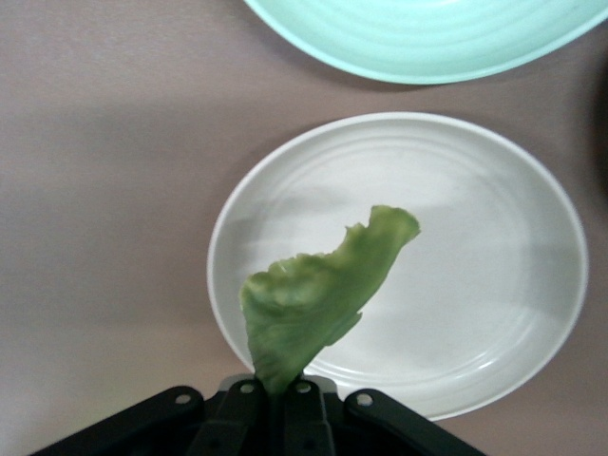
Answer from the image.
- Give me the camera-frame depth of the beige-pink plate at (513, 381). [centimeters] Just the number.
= 21.4
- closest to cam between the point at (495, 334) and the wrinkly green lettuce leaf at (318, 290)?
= wrinkly green lettuce leaf at (318, 290)
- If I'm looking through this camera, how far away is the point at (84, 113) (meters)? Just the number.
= 0.200
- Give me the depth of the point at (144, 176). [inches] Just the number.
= 8.3
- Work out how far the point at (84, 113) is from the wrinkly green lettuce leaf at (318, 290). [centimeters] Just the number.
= 17.3
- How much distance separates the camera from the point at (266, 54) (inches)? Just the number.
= 6.9
